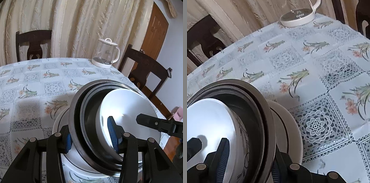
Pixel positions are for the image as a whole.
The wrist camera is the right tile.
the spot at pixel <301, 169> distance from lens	0.073m
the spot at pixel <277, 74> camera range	0.330m
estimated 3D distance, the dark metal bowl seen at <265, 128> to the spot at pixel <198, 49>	0.943m
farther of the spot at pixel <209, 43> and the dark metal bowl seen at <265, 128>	the spot at pixel <209, 43>
